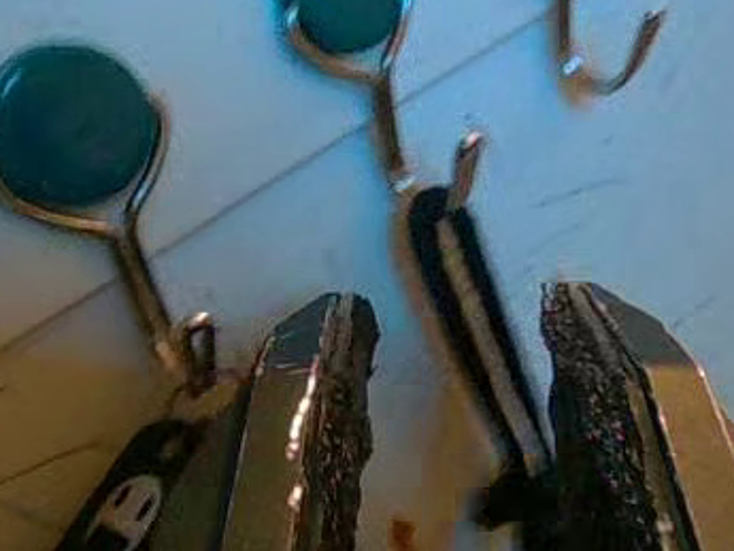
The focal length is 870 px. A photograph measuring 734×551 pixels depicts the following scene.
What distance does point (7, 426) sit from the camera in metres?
0.097

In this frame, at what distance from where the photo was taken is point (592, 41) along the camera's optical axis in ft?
0.452

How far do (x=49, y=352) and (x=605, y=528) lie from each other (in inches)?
2.41

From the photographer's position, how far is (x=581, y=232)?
145 millimetres

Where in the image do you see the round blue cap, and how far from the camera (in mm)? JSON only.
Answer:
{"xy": [358, 24], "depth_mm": 110}

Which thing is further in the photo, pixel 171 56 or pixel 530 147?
pixel 530 147

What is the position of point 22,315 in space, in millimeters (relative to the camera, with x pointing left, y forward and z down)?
(38, 95, 4)

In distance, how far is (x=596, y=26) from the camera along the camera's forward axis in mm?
137

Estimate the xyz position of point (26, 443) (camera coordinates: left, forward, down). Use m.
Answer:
(0.038, 0.099, 0.019)

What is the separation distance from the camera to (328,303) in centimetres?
10.4

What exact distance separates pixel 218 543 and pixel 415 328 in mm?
62

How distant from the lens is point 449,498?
13.7cm

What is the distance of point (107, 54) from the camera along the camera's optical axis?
3.64 inches

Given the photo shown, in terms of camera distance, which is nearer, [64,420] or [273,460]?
[273,460]

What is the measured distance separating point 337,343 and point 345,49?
0.039 metres

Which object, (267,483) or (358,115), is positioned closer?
(267,483)

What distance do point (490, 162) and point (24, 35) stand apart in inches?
2.70

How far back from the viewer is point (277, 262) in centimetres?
11.4
